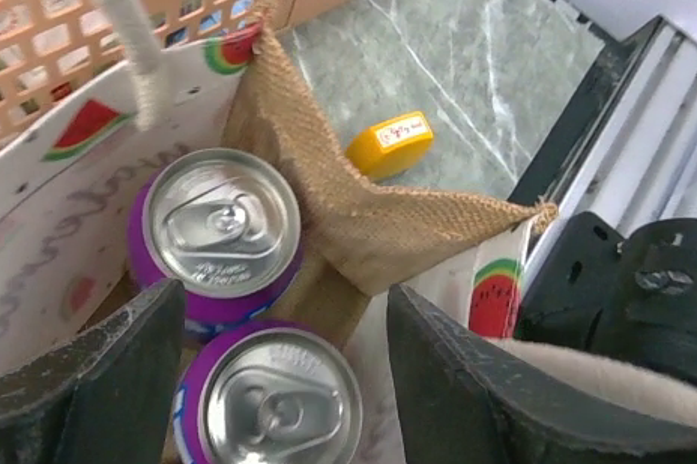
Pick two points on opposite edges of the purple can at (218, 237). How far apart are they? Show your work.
True size ≈ 5.9 cm
Endpoints: (156, 175), (277, 296)
Size in the image = sqrt((277 - 156)^2 + (296 - 175)^2) = 171 px
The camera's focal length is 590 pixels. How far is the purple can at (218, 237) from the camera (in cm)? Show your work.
Distance from the camera = focal length * true size / size in the image = 590 * 5.9 / 171 = 20.4 cm
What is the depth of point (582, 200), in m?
0.38
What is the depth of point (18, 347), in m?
0.23
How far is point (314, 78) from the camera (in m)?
0.36
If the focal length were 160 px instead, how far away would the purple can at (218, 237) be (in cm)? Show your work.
Distance from the camera = focal length * true size / size in the image = 160 * 5.9 / 171 = 5.5 cm
